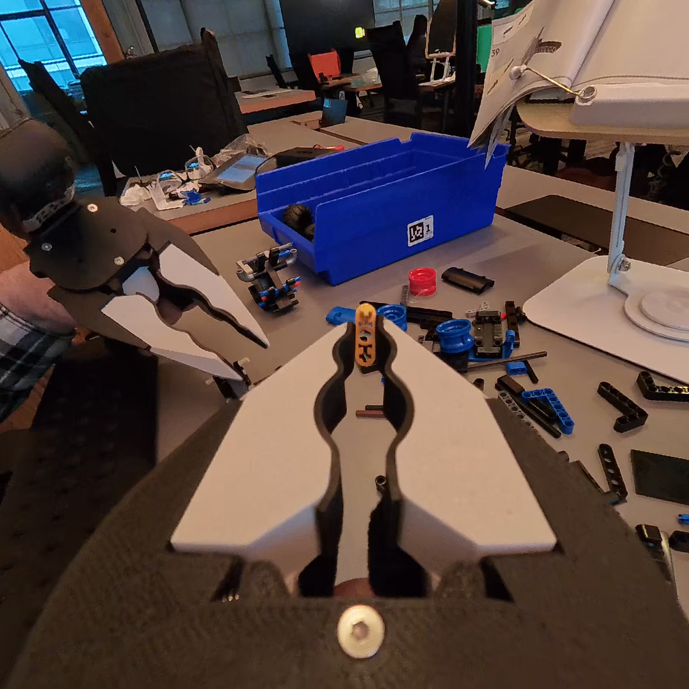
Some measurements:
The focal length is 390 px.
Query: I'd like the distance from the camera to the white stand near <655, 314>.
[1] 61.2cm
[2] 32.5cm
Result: 2
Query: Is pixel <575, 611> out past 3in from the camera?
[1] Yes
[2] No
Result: 2
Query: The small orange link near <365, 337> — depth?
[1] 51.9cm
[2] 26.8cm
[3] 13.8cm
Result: 3
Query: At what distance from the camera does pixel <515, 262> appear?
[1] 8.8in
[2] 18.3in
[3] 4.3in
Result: 2
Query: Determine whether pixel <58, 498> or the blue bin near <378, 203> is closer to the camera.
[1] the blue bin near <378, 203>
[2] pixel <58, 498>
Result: 2
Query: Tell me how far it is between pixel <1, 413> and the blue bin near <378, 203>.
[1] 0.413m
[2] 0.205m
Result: 1
